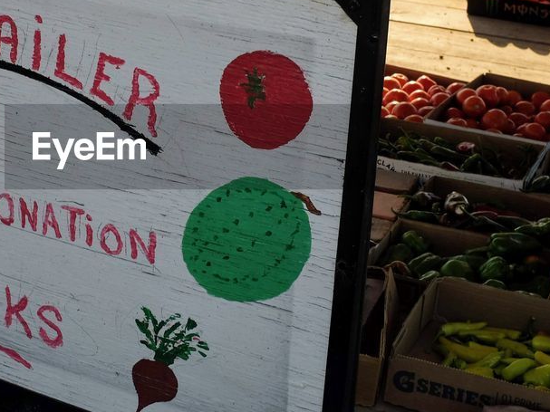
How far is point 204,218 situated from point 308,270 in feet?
0.84

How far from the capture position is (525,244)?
329cm

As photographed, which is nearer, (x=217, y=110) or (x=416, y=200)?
(x=217, y=110)

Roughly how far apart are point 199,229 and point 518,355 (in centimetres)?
103

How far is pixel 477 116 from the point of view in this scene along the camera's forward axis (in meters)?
4.61

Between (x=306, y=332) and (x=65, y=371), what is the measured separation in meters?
0.69

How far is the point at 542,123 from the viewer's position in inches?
178

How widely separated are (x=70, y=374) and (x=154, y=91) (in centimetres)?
77

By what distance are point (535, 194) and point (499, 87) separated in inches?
54.2

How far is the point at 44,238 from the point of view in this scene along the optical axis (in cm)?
248

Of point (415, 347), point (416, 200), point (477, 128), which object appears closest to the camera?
point (415, 347)

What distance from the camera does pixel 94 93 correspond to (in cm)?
228

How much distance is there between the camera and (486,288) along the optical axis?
115 inches

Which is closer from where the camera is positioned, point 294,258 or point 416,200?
point 294,258

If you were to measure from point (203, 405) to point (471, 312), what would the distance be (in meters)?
0.92

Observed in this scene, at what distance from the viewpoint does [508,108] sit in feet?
15.6

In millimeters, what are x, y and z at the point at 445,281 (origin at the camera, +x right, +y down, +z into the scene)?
(450, 198, 2975)

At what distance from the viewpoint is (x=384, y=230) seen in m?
3.49

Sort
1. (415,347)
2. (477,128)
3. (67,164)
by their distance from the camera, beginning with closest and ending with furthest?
(67,164) < (415,347) < (477,128)

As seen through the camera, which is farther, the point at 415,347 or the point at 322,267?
the point at 415,347

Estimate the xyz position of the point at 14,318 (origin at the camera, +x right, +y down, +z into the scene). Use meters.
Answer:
(-0.63, 0.27, 2.61)

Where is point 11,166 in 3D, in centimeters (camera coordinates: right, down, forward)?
(-60, -9, 246)

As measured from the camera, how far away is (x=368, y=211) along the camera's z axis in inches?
82.3
